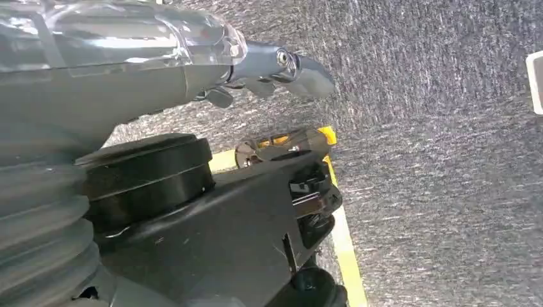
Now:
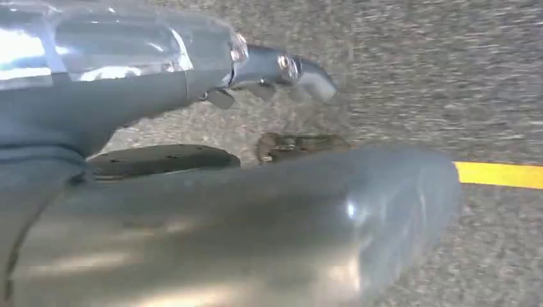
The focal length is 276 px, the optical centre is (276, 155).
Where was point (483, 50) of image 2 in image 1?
[401, 29]
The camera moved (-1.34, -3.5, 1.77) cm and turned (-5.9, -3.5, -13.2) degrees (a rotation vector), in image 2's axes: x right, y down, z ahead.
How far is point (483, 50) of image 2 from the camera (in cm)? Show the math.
Match in image 1: (401, 29)
Lens distortion: small
With the camera's turn undone = (401, 29) rotated by (5.9, 3.5, 13.2) degrees = (460, 25)
Disparity in y = 25 - 50 = -25 px
Pixels from centre = 25 - 155 = -130 px
Depth = (focal length × move down - pixels from centre × move ahead) / disparity = (276 × (-3.5) - (-130) × 1.77) / (-25) = (-966 - (-230.1)) / (-25) = -735.9 / (-25) = 29.4 cm
